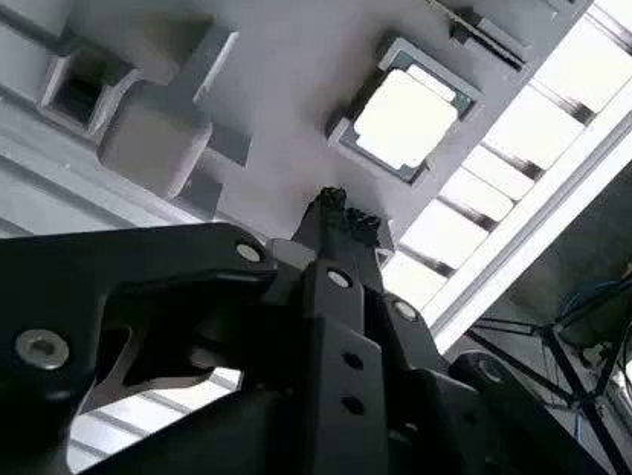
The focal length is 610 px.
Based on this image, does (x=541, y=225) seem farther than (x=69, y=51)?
Yes

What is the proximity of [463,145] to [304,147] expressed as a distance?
88 mm

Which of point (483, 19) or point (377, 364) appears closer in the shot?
point (377, 364)

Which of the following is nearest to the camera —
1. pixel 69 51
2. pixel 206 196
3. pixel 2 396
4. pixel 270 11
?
pixel 2 396

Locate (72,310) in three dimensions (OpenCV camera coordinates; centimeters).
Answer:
(-3.3, 1.0, 8.0)

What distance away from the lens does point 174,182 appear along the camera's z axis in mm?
200

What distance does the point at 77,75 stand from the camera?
1.013ft

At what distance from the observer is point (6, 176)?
0.35 m

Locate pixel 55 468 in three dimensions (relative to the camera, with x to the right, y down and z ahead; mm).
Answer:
(-31, 28, 70)

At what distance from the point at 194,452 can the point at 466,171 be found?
311mm

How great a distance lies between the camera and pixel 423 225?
0.38 meters

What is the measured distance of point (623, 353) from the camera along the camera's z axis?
131.3 cm

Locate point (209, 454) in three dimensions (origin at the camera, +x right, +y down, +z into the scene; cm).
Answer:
(-1.3, 2.7, 7.3)

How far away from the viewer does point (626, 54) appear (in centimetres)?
32.9

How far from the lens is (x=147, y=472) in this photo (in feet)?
0.22

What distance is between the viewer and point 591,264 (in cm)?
139.9

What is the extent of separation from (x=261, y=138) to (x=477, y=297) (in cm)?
17.6

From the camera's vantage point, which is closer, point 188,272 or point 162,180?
point 188,272

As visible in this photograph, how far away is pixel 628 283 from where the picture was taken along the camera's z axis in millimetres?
1288

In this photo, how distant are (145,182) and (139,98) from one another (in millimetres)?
27

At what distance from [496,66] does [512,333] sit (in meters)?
1.19

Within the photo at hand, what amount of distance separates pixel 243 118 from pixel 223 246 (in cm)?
23.2

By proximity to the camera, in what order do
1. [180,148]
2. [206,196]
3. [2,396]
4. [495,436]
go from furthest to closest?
1. [206,196]
2. [180,148]
3. [495,436]
4. [2,396]
